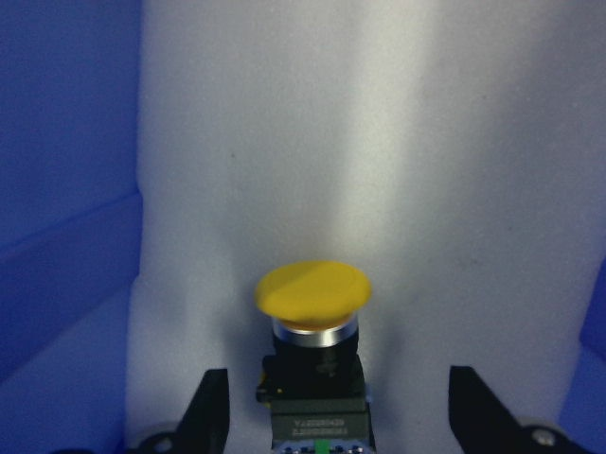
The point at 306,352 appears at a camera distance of 143 mm.
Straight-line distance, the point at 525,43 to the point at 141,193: 141 mm.
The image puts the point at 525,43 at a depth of 143 mm.
